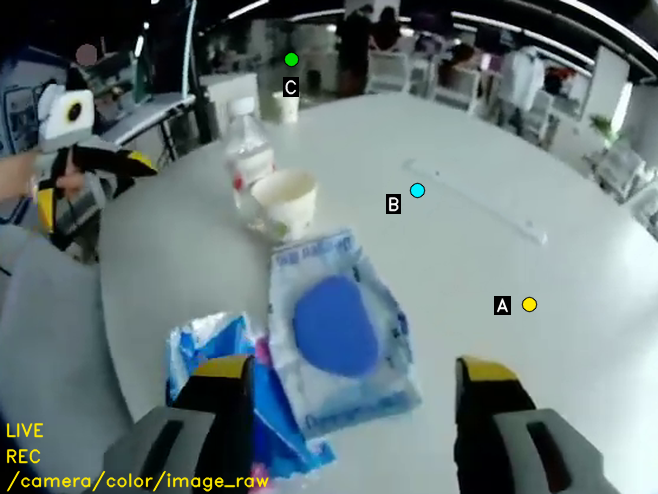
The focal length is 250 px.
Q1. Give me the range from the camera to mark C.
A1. Roughly 366.4 centimeters.

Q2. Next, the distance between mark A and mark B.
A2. Roughly 25.5 centimeters.

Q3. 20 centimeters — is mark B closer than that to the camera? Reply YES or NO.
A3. NO.

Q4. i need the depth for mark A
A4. Roughly 23.7 centimeters.

